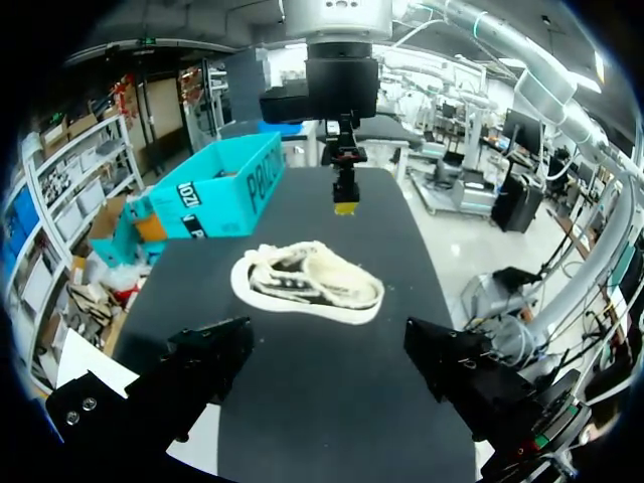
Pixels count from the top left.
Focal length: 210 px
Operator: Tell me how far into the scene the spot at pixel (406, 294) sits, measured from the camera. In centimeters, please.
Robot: 36.1
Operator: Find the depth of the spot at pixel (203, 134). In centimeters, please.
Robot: 270.1
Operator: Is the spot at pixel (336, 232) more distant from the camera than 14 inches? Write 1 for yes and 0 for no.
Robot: 1
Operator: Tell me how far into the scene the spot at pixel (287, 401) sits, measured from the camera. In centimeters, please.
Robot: 23.3
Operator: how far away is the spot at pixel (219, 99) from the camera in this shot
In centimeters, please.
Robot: 254.7
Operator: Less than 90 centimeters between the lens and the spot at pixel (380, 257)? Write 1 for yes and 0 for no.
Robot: 1
